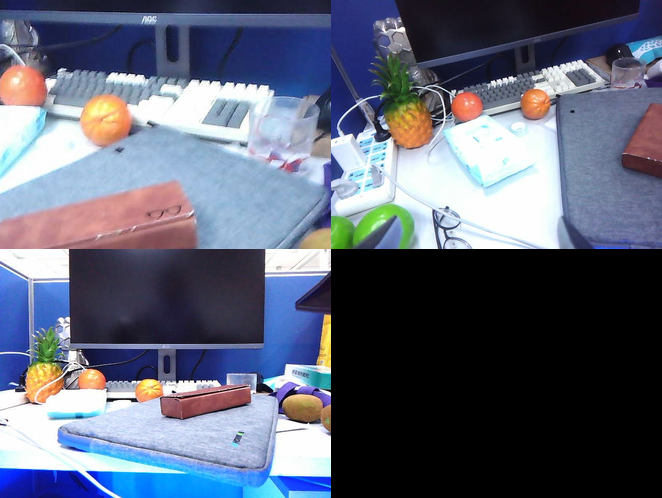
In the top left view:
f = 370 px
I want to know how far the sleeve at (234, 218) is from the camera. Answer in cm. Seen from the camera, the sleeve at (234, 218) lies at a depth of 33.9 centimetres.
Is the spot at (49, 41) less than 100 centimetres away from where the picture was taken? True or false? True.
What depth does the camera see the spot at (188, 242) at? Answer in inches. The camera is separated from the spot at (188, 242) by 11.6 inches.
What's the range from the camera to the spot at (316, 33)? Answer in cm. Relative to the camera, the spot at (316, 33) sits at a depth of 60.7 centimetres.
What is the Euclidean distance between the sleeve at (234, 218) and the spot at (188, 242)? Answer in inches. The estimated distance from the spot at (188, 242) to the sleeve at (234, 218) is 2.5 inches.
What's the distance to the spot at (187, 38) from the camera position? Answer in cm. Along the camera's viewing axis, the spot at (187, 38) is 65.6 centimetres out.
